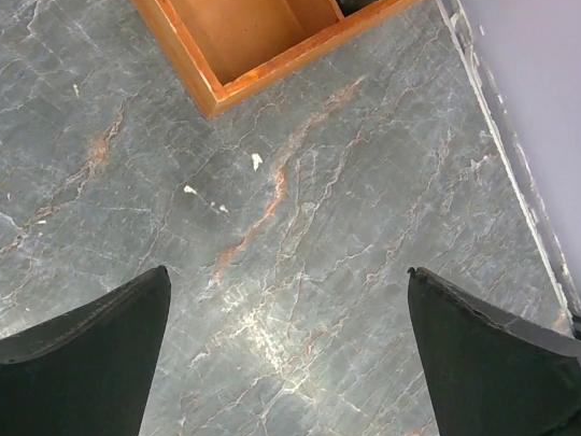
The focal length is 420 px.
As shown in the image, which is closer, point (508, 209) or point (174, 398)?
point (174, 398)

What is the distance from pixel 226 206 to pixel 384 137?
12.6cm

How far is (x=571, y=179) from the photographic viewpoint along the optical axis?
1.217ft

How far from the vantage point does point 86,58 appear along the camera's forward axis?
0.807 feet

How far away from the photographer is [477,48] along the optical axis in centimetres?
38.5

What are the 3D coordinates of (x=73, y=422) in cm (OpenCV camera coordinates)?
(-4.4, 4.1, 8.3)

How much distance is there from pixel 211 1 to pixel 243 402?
0.259 meters

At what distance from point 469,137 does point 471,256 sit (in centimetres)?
9.5

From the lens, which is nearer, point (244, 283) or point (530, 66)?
point (244, 283)

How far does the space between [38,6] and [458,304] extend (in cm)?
26.6

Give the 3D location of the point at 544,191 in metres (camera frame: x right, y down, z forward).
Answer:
(0.246, -0.026, 0.403)

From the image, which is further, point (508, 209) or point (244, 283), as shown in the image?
point (508, 209)

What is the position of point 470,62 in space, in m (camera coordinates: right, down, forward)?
(0.165, -0.141, 0.386)

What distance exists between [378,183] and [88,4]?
0.703ft

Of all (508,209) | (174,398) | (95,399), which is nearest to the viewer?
(95,399)

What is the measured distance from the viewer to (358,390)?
305mm

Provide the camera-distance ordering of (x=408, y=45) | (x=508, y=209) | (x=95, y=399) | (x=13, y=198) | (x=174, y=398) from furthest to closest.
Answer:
1. (x=508, y=209)
2. (x=408, y=45)
3. (x=174, y=398)
4. (x=13, y=198)
5. (x=95, y=399)

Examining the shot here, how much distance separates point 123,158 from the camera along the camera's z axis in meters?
0.253

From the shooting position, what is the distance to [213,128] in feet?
0.885

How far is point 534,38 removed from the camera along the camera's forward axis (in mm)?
335

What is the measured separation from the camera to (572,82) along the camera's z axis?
32.7 cm

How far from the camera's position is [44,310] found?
24.1cm

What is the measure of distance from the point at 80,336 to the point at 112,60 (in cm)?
21.0
